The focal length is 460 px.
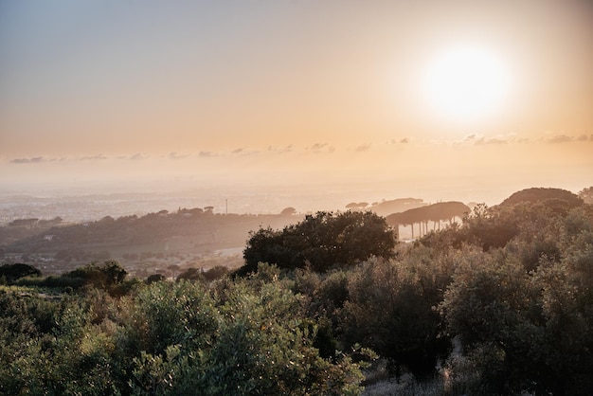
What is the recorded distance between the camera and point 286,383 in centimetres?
632

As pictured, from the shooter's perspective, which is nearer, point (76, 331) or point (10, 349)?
point (76, 331)

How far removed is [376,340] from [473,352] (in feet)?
9.01

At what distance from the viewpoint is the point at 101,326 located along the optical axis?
12.0 meters

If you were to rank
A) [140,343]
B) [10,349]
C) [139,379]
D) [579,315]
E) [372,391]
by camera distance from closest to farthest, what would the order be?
[139,379]
[140,343]
[579,315]
[10,349]
[372,391]

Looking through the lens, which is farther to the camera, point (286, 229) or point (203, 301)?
point (286, 229)

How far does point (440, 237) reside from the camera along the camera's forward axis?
28500 millimetres

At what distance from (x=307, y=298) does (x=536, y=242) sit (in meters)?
7.44

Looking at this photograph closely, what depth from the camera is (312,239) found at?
1273 inches

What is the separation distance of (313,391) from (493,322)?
4275mm

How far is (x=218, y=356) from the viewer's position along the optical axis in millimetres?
5992

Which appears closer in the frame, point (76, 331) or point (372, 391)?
point (76, 331)

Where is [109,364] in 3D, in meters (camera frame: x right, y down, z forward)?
(-2.76, 2.45, 6.81)

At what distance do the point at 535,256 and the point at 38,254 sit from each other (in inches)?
2933

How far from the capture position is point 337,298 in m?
16.4

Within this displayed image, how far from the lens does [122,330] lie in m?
7.03

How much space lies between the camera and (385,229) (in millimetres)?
31500

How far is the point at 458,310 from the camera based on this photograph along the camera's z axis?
9477 mm

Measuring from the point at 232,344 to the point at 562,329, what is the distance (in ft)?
20.3

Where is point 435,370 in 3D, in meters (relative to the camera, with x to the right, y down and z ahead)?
(3.58, 4.45, 11.90)

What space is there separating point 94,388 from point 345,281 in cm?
1148

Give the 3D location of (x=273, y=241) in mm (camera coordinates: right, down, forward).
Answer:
(-1690, 3138, 33625)

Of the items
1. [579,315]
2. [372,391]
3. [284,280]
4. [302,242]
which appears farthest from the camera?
[302,242]
